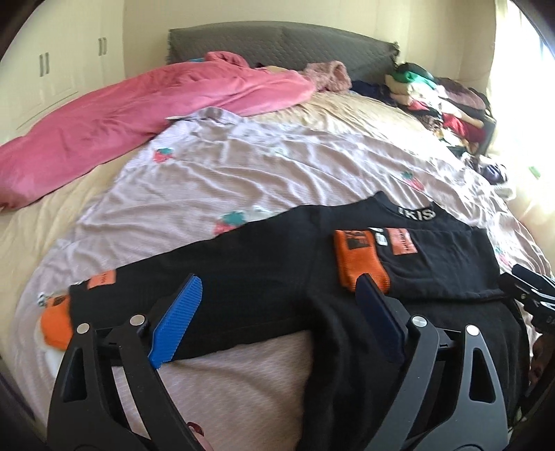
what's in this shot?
A black long-sleeved top with orange patches is spread out on an unmade bed, with a pink blanket and a pile of folded clothes further back and gripper parts in the foreground.
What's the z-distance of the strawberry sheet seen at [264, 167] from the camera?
Approximately 39 centimetres.
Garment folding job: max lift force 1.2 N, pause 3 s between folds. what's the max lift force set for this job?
The max lift force is 1.2 N.
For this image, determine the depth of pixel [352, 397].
Approximately 13 centimetres.
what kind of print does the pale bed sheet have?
It has scattered red strawberries with green leaves, plus some rows of grey lettering.
